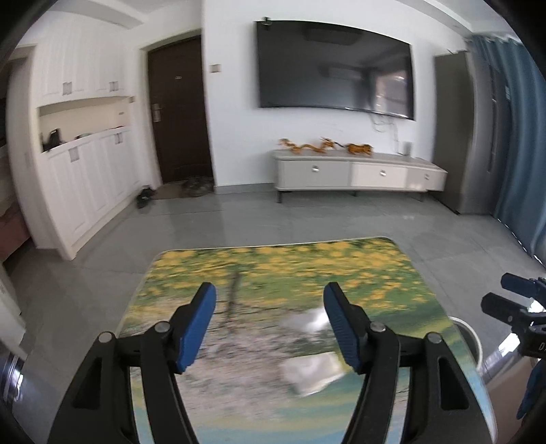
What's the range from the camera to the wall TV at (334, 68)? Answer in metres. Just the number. 1.37
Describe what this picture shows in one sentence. Black robot arms with blue tips reach over a table with a yellow and green patterned top and white objects on it, in a room with a wall-mounted TV, a low white cabinet and a dark door.
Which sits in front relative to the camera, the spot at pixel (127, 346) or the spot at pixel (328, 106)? spot at pixel (127, 346)
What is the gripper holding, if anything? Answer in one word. Nothing
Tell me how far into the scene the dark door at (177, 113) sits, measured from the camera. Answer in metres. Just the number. 2.12
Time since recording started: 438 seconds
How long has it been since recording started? It has been 438 seconds since recording started.
